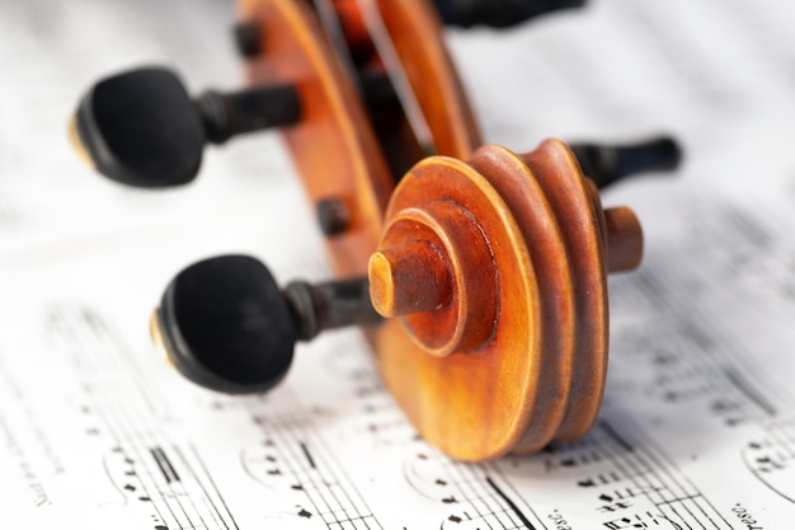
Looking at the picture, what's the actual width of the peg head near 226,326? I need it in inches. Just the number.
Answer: 0.9
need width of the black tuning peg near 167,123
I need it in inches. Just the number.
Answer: 0.8
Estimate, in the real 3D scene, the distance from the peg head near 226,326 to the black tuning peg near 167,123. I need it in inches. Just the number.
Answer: 1.7
